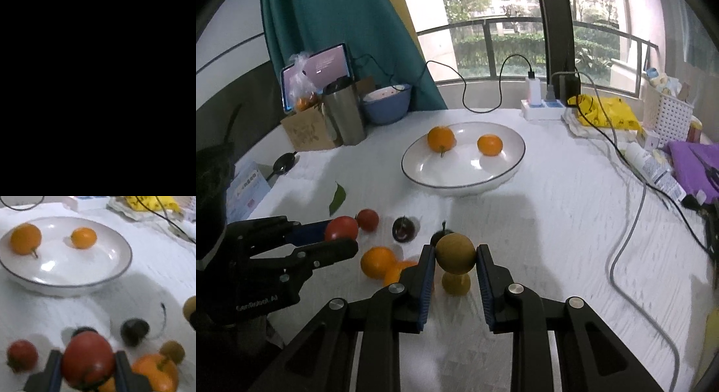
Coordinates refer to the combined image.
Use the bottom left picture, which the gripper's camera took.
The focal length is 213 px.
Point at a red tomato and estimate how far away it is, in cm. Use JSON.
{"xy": [87, 363], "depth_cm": 10.4}
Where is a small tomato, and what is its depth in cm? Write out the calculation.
Position in the image: (22, 355)
Edges: (22, 339), (22, 373)
Size in the image = 373 - 339 = 34 px
Actual size ≈ 2.7 cm
Depth = focal length * actual size / size in the image = 213 * 2.7 / 34 = 16.9 cm
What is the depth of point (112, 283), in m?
0.27
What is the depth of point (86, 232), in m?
0.29
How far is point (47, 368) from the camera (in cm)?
9.9
